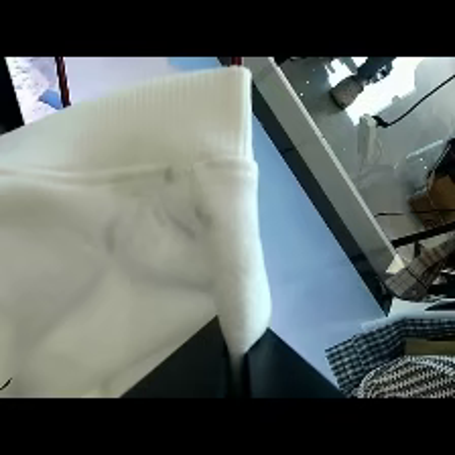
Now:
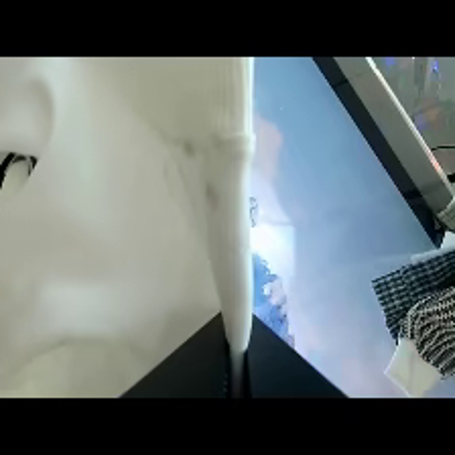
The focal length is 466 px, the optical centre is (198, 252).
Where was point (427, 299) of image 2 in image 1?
[379, 369]
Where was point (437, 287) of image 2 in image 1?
[388, 356]
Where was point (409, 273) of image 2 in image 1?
[360, 342]
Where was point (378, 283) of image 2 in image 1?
[332, 352]
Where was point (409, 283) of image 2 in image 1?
[360, 352]
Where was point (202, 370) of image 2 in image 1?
on the gripper
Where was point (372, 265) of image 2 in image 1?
[325, 333]
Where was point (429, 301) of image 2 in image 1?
[381, 371]
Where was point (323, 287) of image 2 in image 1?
hidden
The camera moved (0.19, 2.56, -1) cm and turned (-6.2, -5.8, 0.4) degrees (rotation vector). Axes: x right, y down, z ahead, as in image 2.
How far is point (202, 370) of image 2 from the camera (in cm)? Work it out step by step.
Same point in image 1: it moves with the camera, so can't triangulate
Depth by eye ≈ 11.6 cm
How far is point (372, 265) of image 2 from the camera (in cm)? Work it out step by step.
Same point in image 1: (325, 333)
Lens distortion: small
Without the rotation = (325, 333) rotated by (6.2, 5.8, -0.4) degrees = (376, 283)
Shift in y = 283 - 265 = 18 px
Pixels from centre = 283 - 252 = 31 px
Depth = (focal length · move down - pixels from centre · move ahead) / shift = (466 · 2.56 - 31 · (-1)) / 18 = (1192.96 - (-31)) / 18 = 1223.96 / 18 = 68.0 cm
